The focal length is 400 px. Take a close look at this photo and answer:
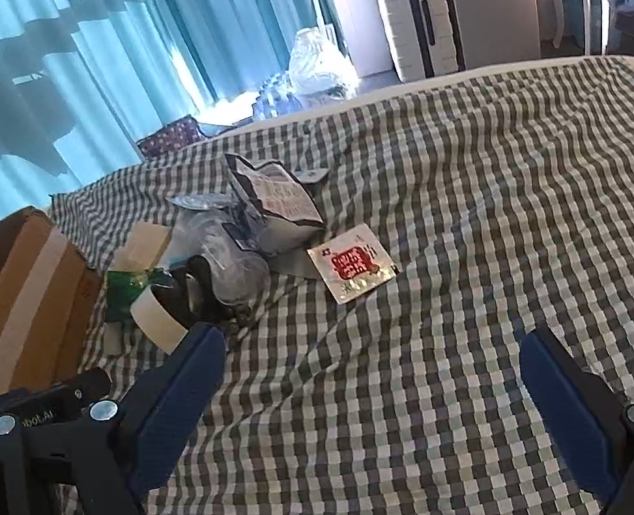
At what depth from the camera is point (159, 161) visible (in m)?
0.603

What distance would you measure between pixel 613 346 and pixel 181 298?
0.357 metres

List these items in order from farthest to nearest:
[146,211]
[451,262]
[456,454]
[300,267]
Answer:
[146,211], [300,267], [451,262], [456,454]

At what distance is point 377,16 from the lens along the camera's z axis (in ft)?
5.788

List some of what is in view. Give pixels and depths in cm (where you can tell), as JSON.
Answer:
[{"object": "cardboard box", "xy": [16, 294]}, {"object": "white suitcase", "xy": [412, 9], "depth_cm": 139.1}, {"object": "red-print sachet", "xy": [351, 266], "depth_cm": 36.3}]

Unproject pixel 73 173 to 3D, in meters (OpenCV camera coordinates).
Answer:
(-0.835, -0.256, 1.163)

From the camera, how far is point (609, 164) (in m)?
0.320

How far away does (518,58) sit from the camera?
151.5cm

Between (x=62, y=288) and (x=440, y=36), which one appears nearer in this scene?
(x=62, y=288)

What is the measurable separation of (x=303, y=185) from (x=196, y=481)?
0.316 meters

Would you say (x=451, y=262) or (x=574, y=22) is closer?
(x=451, y=262)

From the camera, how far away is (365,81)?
6.430ft

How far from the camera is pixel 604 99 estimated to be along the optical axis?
373 mm

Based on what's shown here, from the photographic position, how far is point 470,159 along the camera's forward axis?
1.298ft

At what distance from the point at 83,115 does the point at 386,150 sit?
1.344m

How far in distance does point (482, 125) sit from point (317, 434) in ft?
1.164

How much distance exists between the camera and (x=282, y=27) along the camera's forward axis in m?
1.894

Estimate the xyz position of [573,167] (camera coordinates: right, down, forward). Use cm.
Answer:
(25.7, -8.7, 33.8)
